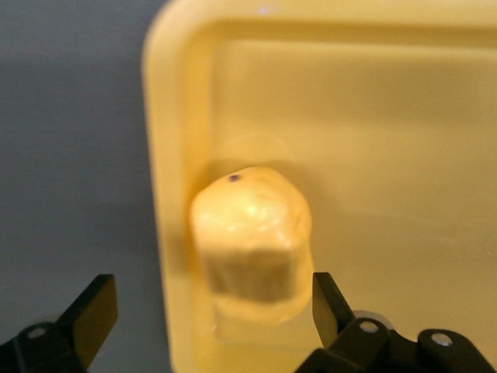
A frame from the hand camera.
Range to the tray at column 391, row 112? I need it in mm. It's roughly 167 mm from the lens.
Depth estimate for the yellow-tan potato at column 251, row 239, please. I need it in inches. Looks like 6.1 in.
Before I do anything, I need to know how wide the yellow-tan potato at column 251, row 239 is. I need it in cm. Probably around 5.7 cm.
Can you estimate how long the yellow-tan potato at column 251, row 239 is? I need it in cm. 8.1 cm, roughly.
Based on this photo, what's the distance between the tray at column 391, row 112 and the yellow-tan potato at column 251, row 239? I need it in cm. 9.4 cm or so.
